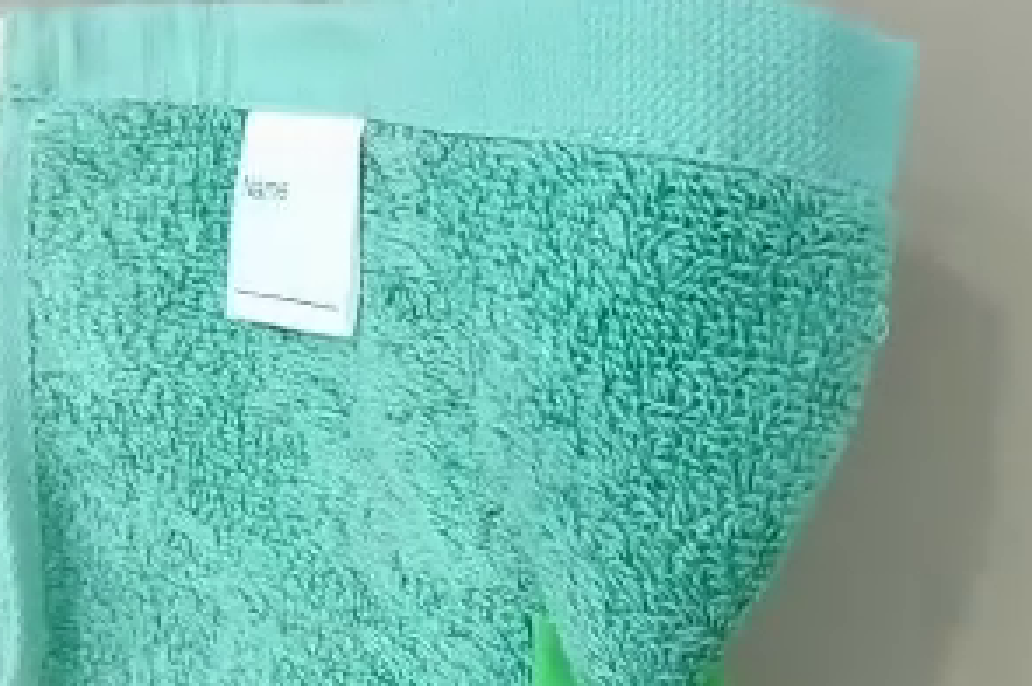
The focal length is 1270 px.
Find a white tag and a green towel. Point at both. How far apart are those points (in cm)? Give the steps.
White tag: at (292, 243), depth ~ 18.3 cm
Green towel: at (278, 551), depth ~ 19.6 cm
Gap in the image plane ~ 4.7 cm
Depth gap = 19.6 - 18.3 = 1.3 cm
Distance = sqrt(gap in the image plane**2 + depth gap**2) = sqrt(4.7**2 + 1.3**2) = 4.9 cm
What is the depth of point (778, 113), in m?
0.122
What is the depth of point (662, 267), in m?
0.124
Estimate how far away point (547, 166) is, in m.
0.129
